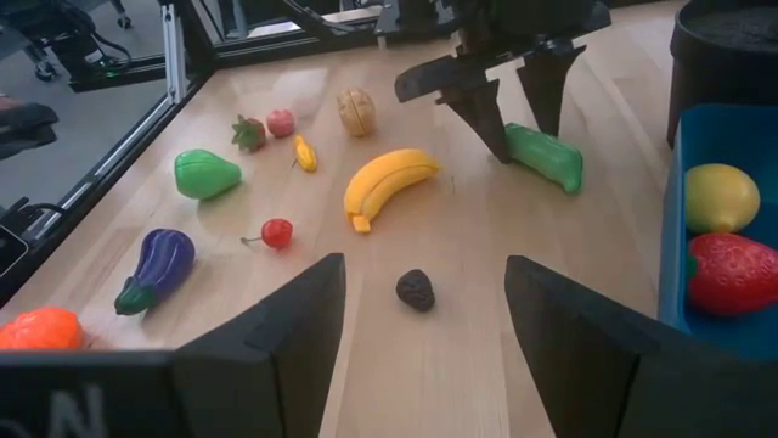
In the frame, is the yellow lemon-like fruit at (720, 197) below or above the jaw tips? Above
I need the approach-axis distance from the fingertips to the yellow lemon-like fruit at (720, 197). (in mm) 128 millimeters
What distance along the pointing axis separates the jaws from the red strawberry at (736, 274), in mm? 81 millimeters
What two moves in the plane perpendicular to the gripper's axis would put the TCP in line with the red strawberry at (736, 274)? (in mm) Right by 167 millimeters / down by 42 millimeters
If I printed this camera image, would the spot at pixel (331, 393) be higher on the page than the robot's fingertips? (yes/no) No
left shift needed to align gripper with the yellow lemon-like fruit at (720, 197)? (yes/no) No
